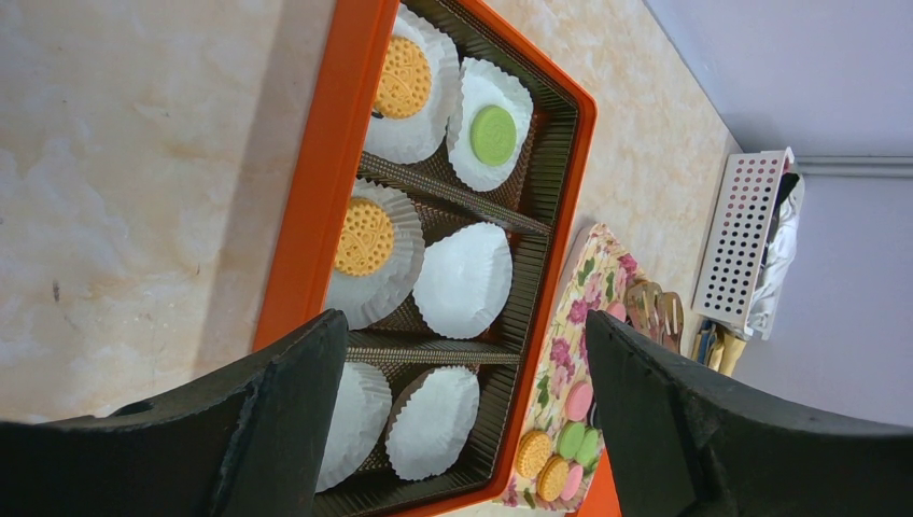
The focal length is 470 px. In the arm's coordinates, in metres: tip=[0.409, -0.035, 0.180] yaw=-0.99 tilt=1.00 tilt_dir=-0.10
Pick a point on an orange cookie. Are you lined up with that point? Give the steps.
Orange cookie: at (534, 452)
Going straight down, the gripper lands at: (298, 271)
Offset right in the picture ≈ 0.253 m
Offset up in the picture ≈ -0.225 m
Picture right, in the arm's axes = (cos(yaw), sin(yaw)) = (cos(-0.99), sin(-0.99)) = (0.549, -0.836)
Picture up, in the arm's axes = (-sin(yaw), cos(yaw)) = (0.836, 0.549)
Move = offset right × picture right + offset up × picture up = 0.253 × (0.549, -0.836) + (-0.225) × (0.836, 0.549) = (-0.049, -0.335) m
New position = tip + move = (0.409, -0.035) + (-0.049, -0.335) = (0.360, -0.370) m
Length of the move = √((-0.049)² + (-0.335)²) = 0.339 m
Lined up (within 0.02 m)? 0.339 ≥ 0.02, so no
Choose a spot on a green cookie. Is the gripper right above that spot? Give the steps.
Green cookie: at (492, 129)
Going straight down, the gripper lands at: (298, 271)
Offset right in the picture ≈ 0.172 m
Offset up in the picture ≈ 0.085 m
Picture right, in the arm's axes = (cos(yaw), sin(yaw)) = (cos(-0.99), sin(-0.99)) = (0.549, -0.836)
Picture up, in the arm's axes = (-sin(yaw), cos(yaw)) = (0.836, 0.549)
Move = offset right × picture right + offset up × picture up = 0.172 × (0.549, -0.836) + 0.085 × (0.836, 0.549) = (0.165, -0.097) m
New position = tip + move = (0.409, -0.035) + (0.165, -0.097) = (0.574, -0.132) m
Length of the move = √(0.165² + (-0.097)²) = 0.191 m
Lined up (within 0.02 m)? 0.191 ≥ 0.02, so no
